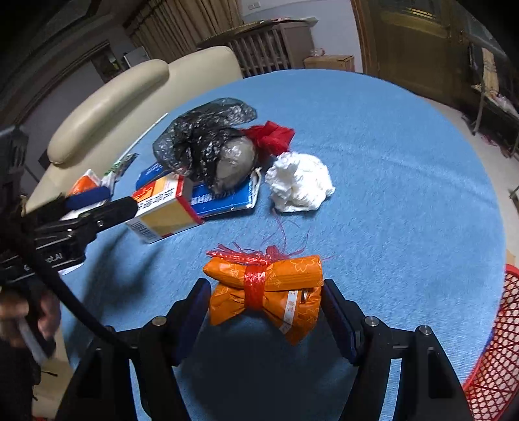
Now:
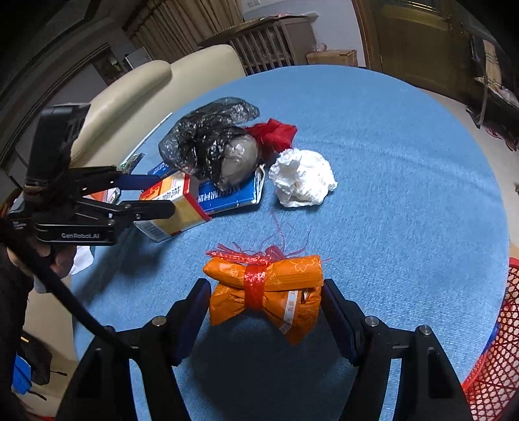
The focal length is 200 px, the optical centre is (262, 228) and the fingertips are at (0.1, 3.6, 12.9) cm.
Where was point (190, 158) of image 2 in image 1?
[185, 159]
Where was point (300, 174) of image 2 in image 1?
[297, 179]
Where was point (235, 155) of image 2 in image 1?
[231, 157]
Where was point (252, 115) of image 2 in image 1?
[250, 117]
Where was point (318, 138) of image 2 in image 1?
[315, 142]
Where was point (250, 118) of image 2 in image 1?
[247, 120]
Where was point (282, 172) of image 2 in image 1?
[279, 176]
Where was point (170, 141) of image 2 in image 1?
[165, 141]
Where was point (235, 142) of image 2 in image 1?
[231, 144]
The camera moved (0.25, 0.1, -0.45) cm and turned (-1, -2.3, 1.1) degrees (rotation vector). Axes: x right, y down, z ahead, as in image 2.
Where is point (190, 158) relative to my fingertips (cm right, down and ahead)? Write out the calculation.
In image 1: (185, 159)
Lens distortion: small
Without the rotation = (185, 159) rotated by (1, 2.3, -1.1) degrees = (192, 158)
Parallax in x = 192 - 190 = 2 px, too small to triangulate
Estimated depth ≈ 18.1 cm
Right of the camera ≈ -7.1 cm
Down from the camera ≈ -7.0 cm
Offset = (right, down, depth) - fingertips = (-7.1, -7.0, 18.1) - (0.1, 3.6, 12.9) = (-7.2, -10.6, 5.2) cm
Between the fingers? no
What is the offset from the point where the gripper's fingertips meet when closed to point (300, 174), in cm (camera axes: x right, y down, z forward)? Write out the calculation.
In image 1: (297, 179)
Lens distortion: small
Without the rotation = (297, 179) rotated by (1, 2.3, -1.1) degrees = (305, 174)
Parallax in x = 305 - 300 = 5 px, too small to triangulate
Estimated depth ≈ 15.1 cm
Right of the camera ≈ 3.0 cm
Down from the camera ≈ -4.2 cm
Offset = (right, down, depth) - fingertips = (3.0, -4.2, 15.1) - (0.1, 3.6, 12.9) = (2.9, -7.8, 2.2) cm
Between the fingers? no
